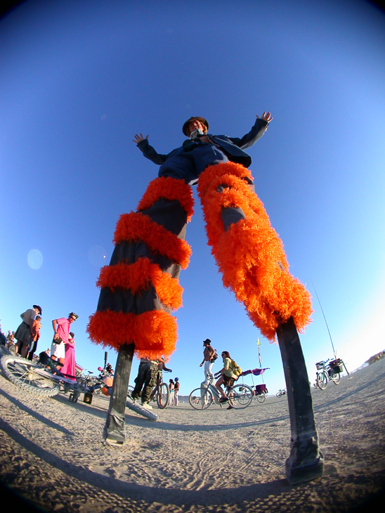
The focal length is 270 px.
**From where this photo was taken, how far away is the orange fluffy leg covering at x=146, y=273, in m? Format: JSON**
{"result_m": 1.71}

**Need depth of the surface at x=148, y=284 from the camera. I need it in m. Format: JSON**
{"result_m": 1.71}

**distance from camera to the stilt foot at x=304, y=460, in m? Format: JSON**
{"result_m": 0.98}

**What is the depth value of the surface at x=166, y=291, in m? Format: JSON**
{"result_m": 1.75}

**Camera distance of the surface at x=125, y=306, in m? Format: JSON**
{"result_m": 1.72}

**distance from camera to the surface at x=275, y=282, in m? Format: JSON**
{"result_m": 1.32}

